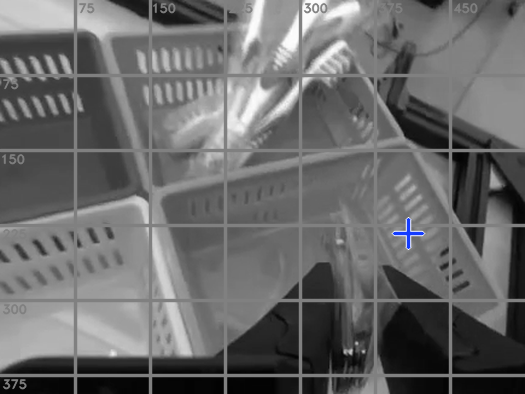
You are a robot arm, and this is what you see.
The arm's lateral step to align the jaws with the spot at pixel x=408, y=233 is 4.8 cm to the right.
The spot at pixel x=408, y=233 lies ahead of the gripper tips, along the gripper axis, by 12.5 cm.
